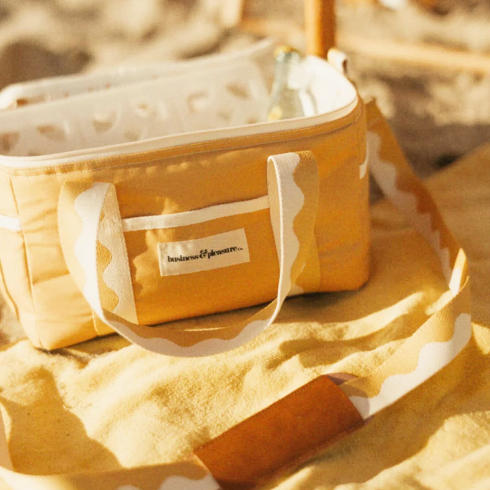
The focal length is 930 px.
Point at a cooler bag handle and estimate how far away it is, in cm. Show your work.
Position in the image: (113, 265)
Edge pixels: (72, 275), (313, 231)
Apparent span = √((313 − 72)² + (275 − 231)²) = 245 px
Real span ≈ 21.4 cm
Depth = focal length × real span / apparent span = 930 × 21.4 / 245 = 81.2 cm
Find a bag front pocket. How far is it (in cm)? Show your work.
Position in the image: (202, 260)
Edge pixels: (131, 277), (274, 244)
Apparent span = √((274 − 131)² + (277 − 244)²) = 147 px
Real span ≈ 13.5 cm
Depth = focal length × real span / apparent span = 930 × 13.5 / 147 = 85.4 cm
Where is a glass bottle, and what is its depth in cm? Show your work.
Position in the image: (289, 88)
Edge pixels: (286, 46), (290, 117)
Apparent span = √((290 − 286)² + (117 − 46)²) = 71 px
Real span ≈ 7.8 cm
Depth = focal length × real span / apparent span = 930 × 7.8 / 71 = 102.2 cm
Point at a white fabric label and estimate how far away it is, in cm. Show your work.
Position in the image: (203, 253)
Edge pixels: (158, 261), (247, 245)
Apparent span = √((247 − 158)² + (261 − 245)²) = 90 px
Real span ≈ 8.3 cm
Depth = focal length × real span / apparent span = 930 × 8.3 / 90 = 85.8 cm
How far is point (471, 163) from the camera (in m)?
1.163
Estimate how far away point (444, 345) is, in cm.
78.7
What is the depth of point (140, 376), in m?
0.842
